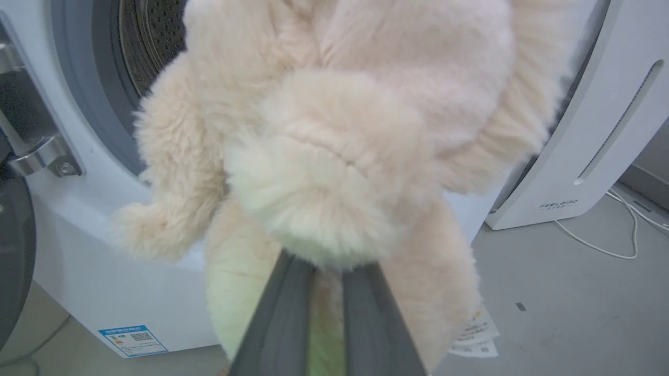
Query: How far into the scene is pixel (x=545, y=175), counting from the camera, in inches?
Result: Roughly 24.1in from the viewpoint.
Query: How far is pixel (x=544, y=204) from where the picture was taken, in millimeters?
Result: 698mm from the camera.
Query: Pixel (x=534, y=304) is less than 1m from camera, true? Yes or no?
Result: yes
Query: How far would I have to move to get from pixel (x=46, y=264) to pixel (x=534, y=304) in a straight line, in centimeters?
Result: Roughly 88.3cm in a straight line.
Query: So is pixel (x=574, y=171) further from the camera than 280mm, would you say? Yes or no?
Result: yes
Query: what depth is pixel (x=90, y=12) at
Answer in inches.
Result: Roughly 6.9in.
